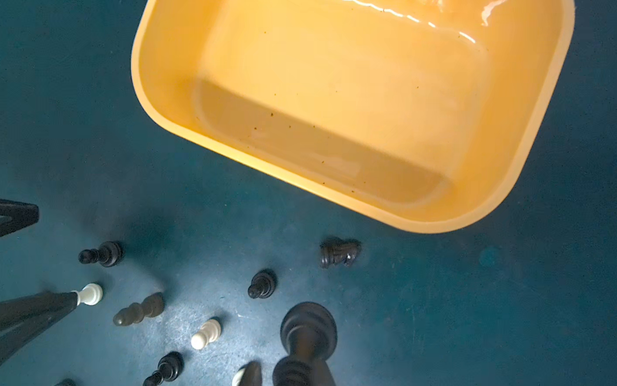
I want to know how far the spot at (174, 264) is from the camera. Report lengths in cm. Approx. 24.4 cm
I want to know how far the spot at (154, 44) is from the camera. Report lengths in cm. Approx. 20.1 cm
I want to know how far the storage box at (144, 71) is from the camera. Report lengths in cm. Approx. 19.3 cm
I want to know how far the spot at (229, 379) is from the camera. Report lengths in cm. Approx. 22.8 cm
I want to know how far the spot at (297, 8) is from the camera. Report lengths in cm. Approx. 26.3 cm
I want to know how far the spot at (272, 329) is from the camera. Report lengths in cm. Approx. 23.2 cm
